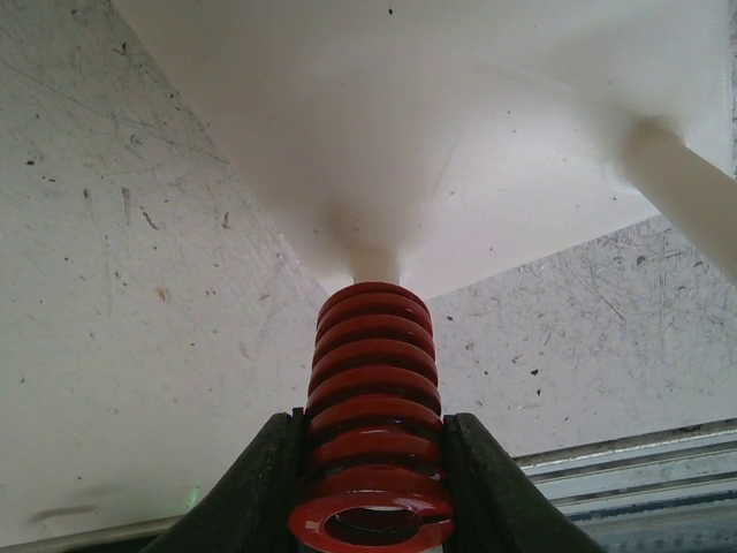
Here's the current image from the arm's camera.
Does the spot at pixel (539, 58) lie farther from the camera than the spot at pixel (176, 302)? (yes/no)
no
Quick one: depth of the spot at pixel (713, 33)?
That's 11.2 cm.
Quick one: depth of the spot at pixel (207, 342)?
The depth is 18.4 cm.
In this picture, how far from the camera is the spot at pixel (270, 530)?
Depth: 6.5 cm.
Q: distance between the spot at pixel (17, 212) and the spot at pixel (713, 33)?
Just about 21.2 cm.
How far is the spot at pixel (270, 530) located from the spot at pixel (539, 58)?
Roughly 11.9 cm in a straight line.
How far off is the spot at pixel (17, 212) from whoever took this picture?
About 14.9 cm from the camera.
